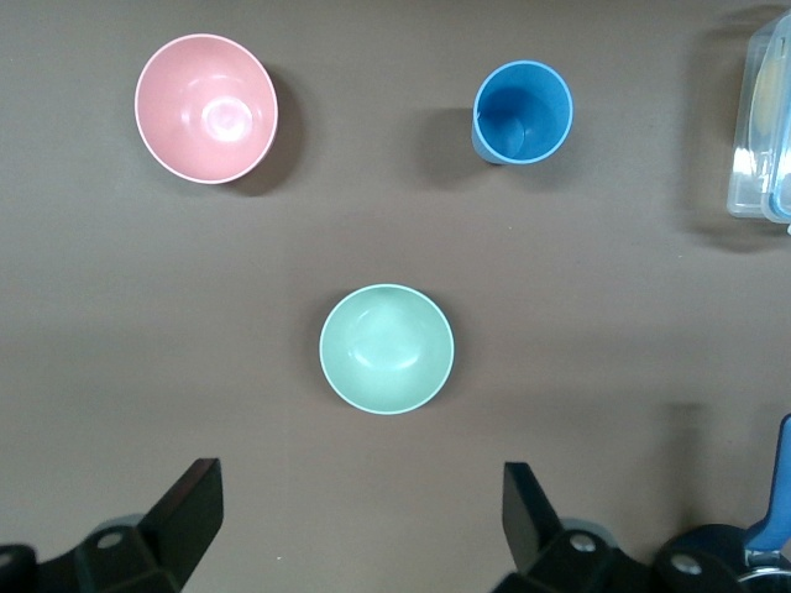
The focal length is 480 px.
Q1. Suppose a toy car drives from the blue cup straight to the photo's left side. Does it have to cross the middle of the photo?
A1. yes

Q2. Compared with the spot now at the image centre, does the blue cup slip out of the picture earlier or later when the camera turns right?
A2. later

